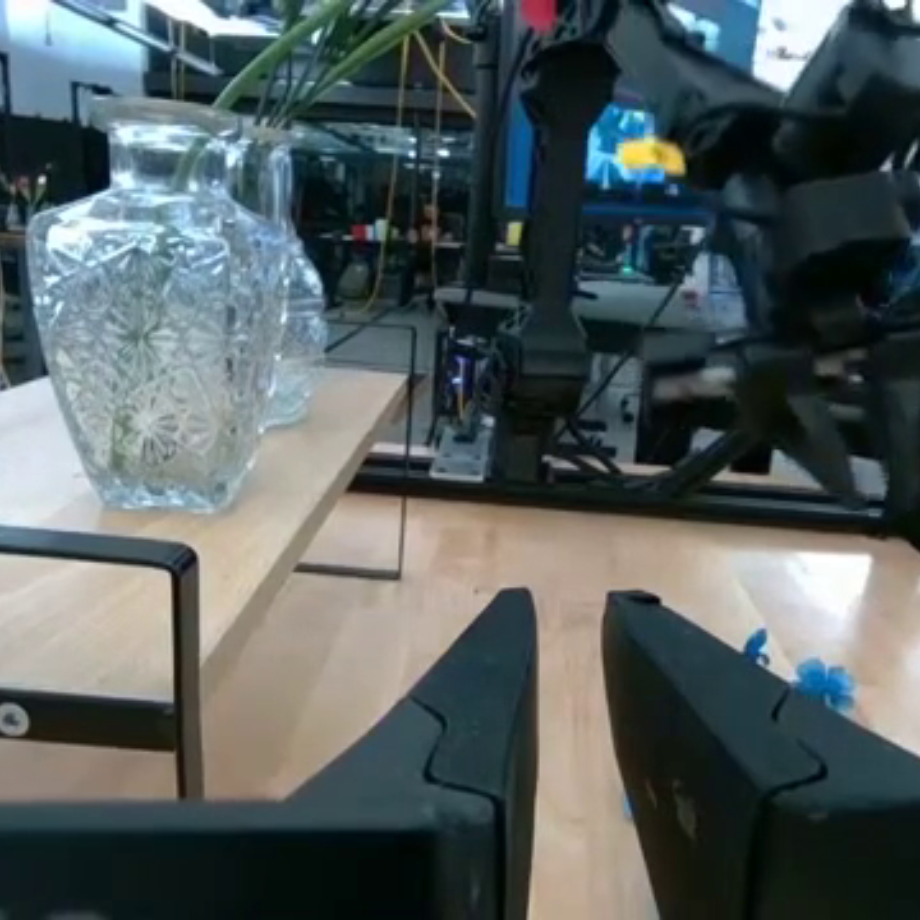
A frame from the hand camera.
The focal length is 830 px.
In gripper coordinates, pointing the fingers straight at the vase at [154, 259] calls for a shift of 10.9 cm left and 3.0 cm up.
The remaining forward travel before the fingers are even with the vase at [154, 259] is 15.4 cm.
